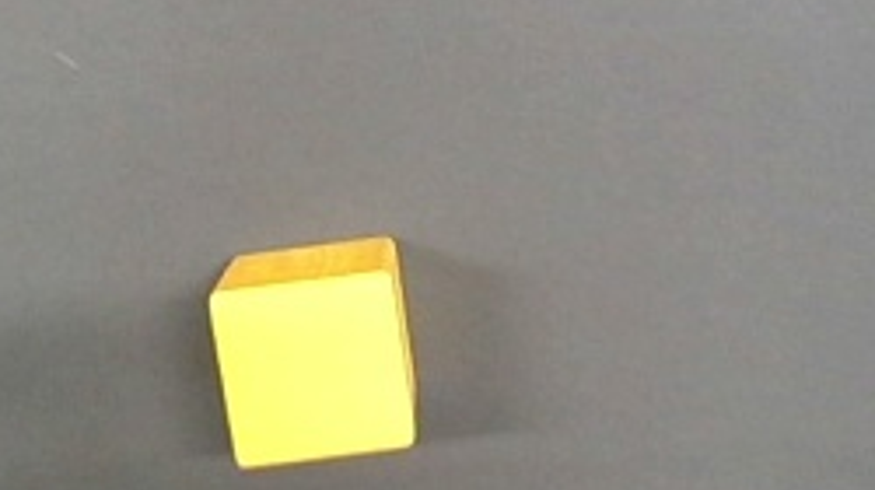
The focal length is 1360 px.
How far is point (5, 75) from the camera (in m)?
0.404
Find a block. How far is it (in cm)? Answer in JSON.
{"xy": [313, 320], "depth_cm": 36.4}
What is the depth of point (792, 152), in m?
0.405
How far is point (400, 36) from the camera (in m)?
0.401
